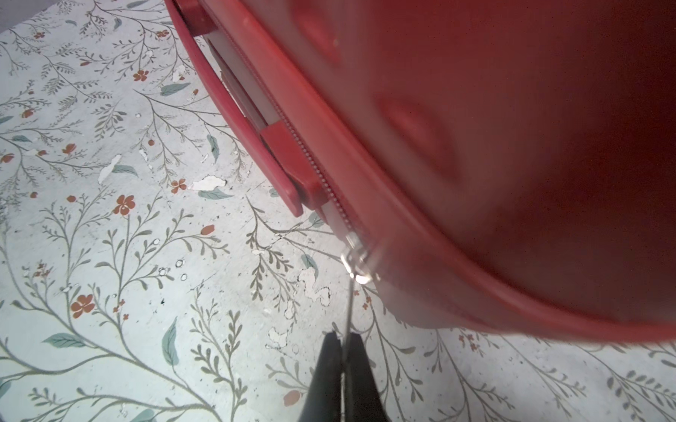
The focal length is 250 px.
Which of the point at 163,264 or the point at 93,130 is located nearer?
the point at 163,264

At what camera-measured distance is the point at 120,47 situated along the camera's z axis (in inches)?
12.97

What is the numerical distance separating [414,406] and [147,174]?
0.937 ft

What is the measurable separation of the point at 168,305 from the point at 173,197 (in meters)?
0.089

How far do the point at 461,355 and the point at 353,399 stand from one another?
0.454ft

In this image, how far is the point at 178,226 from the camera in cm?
22.0

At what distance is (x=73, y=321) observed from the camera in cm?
19.2

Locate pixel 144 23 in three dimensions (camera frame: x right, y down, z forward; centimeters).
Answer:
(-26.9, -24.3, 35.0)

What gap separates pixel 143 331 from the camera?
0.187 m

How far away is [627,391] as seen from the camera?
6.21 inches

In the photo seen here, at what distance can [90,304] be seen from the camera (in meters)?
0.197

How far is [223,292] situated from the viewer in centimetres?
19.6

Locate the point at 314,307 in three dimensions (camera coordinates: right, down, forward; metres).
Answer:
(-0.017, 0.066, 0.188)

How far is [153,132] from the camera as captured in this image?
0.874ft

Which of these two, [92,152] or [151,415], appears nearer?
[151,415]

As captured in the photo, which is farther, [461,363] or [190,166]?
[190,166]

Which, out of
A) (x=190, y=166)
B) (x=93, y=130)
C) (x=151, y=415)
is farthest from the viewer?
(x=93, y=130)

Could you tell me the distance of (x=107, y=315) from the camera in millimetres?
193

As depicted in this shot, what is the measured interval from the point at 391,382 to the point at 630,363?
0.157 meters

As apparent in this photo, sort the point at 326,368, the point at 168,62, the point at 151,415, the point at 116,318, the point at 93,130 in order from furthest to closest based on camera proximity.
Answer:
the point at 168,62, the point at 93,130, the point at 116,318, the point at 151,415, the point at 326,368

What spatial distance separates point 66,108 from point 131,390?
0.981 ft

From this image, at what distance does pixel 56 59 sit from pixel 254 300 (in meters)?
0.407

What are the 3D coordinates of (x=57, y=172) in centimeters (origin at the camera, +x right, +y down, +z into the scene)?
(-27.3, -3.5, 25.0)
